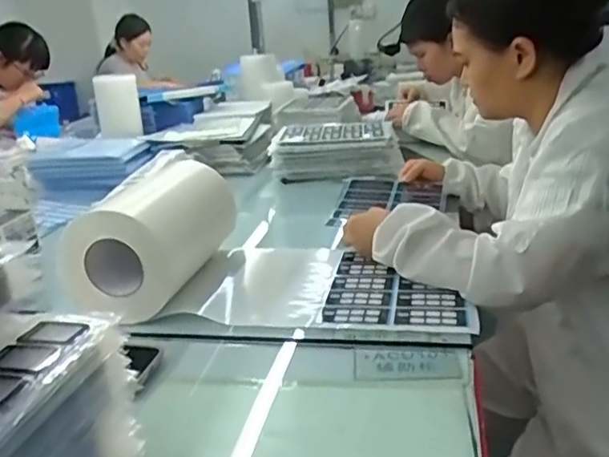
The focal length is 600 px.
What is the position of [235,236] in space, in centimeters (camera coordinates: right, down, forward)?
(-18.8, 2.1, 165.6)

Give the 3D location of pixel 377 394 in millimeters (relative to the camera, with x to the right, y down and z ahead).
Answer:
(74, 168, 614)

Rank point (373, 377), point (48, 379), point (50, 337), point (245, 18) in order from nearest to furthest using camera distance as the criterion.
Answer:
point (48, 379) → point (50, 337) → point (373, 377) → point (245, 18)

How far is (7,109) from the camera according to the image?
95.53 inches

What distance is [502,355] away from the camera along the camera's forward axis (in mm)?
1107

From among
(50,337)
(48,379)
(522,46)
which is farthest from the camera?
(522,46)

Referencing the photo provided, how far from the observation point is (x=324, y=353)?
2.311 ft

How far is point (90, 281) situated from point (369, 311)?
37.1 centimetres

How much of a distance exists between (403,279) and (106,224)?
1.332 ft

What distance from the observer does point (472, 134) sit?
153.6 centimetres

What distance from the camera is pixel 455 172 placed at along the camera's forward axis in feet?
4.053

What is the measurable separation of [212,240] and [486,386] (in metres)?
0.569

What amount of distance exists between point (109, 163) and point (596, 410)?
1122mm

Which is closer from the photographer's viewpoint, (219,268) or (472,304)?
(472,304)

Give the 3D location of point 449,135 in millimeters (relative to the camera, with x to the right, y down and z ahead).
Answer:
(376, -239, 1562)

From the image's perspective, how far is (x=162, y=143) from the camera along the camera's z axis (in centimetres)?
159.0

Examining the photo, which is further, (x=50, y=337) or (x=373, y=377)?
(x=373, y=377)

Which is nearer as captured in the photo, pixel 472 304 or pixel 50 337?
pixel 50 337

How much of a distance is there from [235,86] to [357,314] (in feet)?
5.286

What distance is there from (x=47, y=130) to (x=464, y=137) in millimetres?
1912

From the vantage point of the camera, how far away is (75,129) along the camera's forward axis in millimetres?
2199

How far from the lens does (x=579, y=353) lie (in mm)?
871

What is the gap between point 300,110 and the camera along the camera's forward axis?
1917 mm
